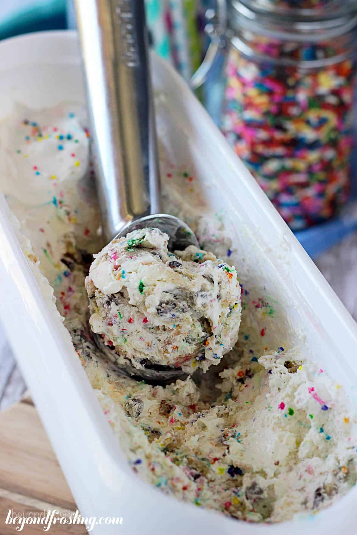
I'd like to know the width of the scoop of ice cream @ (164, 302). Answer in cm. A rough figure will do. Digits only.
6
